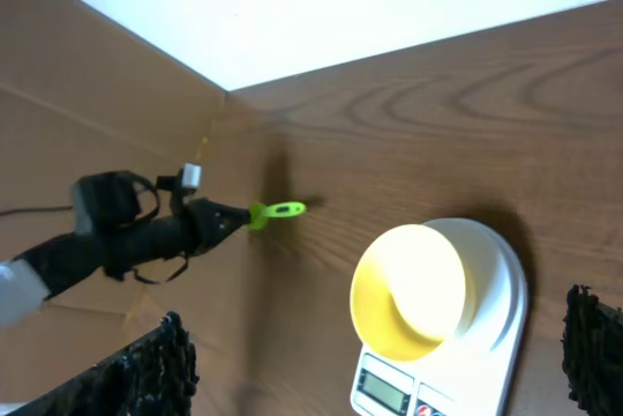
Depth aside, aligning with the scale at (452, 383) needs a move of 0.076 metres right and 0.209 metres down.
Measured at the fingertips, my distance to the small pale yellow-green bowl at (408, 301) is 0.279 metres.
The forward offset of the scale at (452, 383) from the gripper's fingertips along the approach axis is 0.165 metres.
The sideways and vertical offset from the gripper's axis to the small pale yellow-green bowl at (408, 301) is 0.041 metres right and 0.164 metres down.
